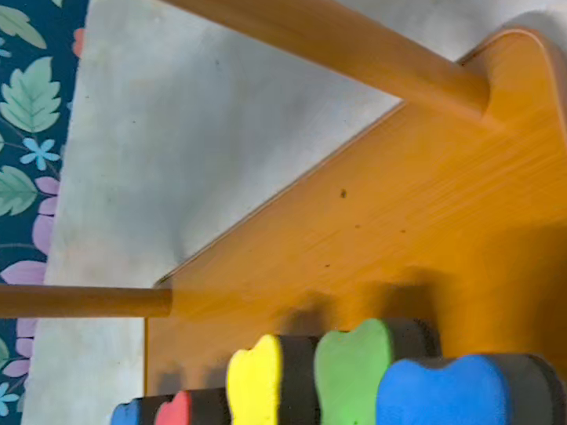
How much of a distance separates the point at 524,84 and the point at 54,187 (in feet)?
2.199

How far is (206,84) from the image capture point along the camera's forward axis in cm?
36.0

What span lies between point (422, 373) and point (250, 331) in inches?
6.35

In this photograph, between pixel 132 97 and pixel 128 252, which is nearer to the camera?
pixel 128 252

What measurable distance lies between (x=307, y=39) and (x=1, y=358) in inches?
27.10

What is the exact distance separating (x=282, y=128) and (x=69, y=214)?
0.366 metres

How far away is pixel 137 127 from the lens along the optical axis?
0.457 m

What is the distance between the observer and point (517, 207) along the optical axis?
0.139m

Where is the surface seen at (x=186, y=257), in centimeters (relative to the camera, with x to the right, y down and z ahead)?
(-5.0, 2.5, 34.8)

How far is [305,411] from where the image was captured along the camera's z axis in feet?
0.635

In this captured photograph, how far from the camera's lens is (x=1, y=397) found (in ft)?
2.372

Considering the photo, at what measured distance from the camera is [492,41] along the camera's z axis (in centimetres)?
15.4

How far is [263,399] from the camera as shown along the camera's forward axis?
0.653 ft

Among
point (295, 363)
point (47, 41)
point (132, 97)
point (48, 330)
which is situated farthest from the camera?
point (47, 41)

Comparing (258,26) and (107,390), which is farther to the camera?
(107,390)

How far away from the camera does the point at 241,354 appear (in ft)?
0.712

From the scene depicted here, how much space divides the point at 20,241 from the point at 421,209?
0.637m

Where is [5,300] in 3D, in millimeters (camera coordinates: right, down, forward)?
(-118, 39, 305)

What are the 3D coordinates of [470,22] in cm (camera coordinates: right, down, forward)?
(6.4, -6.2, 17.5)

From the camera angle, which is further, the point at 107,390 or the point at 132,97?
the point at 132,97

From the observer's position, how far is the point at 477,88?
6.02 inches

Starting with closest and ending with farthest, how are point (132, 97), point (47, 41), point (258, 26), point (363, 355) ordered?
1. point (258, 26)
2. point (363, 355)
3. point (132, 97)
4. point (47, 41)

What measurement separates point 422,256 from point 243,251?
0.404ft
